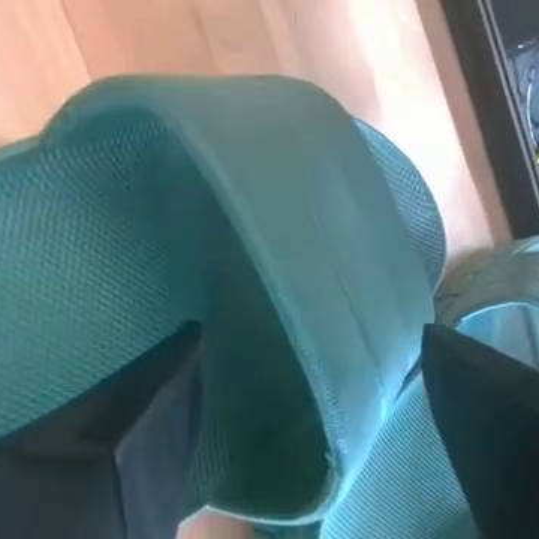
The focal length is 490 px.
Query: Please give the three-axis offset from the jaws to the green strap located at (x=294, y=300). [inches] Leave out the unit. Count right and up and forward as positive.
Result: -0.3, 0.7, -0.5
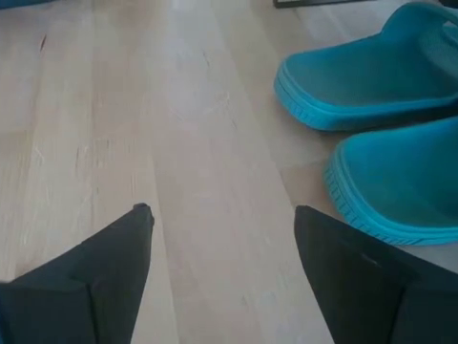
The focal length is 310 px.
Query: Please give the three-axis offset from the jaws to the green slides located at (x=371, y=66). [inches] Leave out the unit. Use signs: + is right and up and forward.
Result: 5.4, 1.9, 7.4
